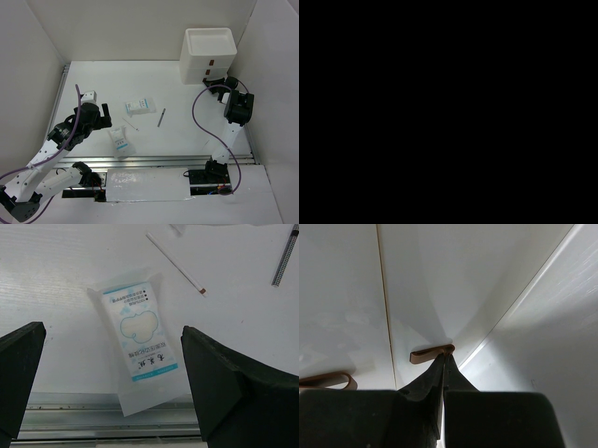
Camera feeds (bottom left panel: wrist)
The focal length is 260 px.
<question>The pencil at (290,248): left or right of the hand?</question>
<answer>right</answer>
<question>Robot, how far forward along the approach axis is the pencil at (290,248) from your fingertips (millimetres)? Leave out the unit.</question>
<answer>235</answer>
